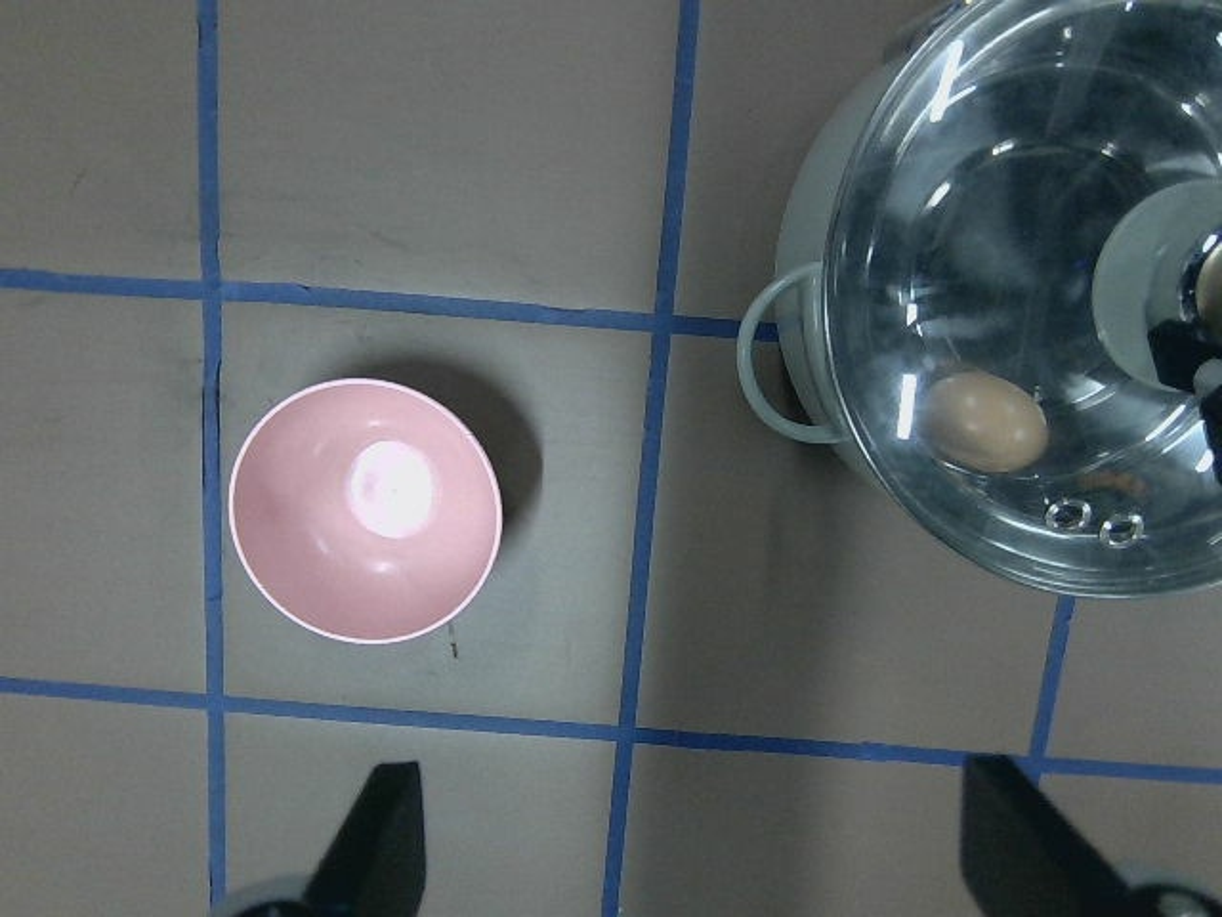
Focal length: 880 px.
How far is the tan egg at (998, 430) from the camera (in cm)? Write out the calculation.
Real size ≈ 5.7 cm
Endpoints: (927, 395), (1041, 452)
Apparent size = √((1041 - 927)² + (452 - 395)²) = 127 px
Depth = focal length · real size / apparent size = 880 · 5.7 / 127 = 39.5 cm
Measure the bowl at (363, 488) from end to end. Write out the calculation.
Real size ≈ 13.3 cm
Endpoints: (230, 511), (501, 511)
Apparent size = 501 - 230 = 271 px
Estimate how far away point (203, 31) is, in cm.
44.3
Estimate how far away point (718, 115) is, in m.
0.448
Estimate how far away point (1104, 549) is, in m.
0.372
